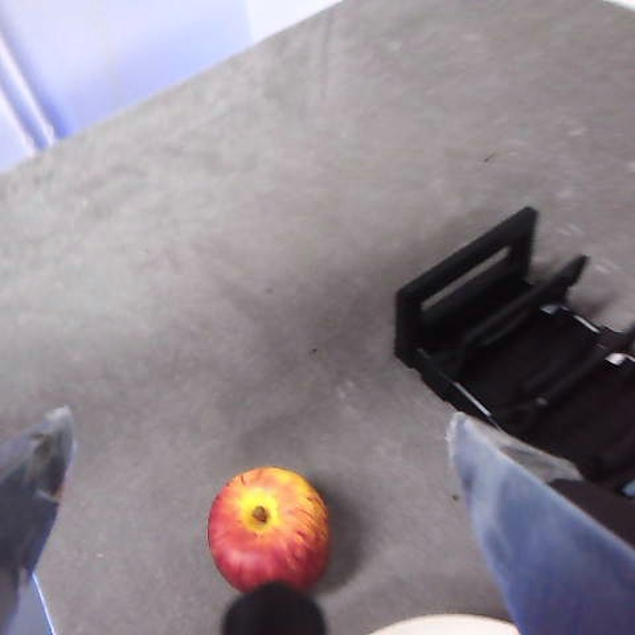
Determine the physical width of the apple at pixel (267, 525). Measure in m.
Just about 0.067 metres.
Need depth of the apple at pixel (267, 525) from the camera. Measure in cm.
Estimated at 32.8 centimetres.
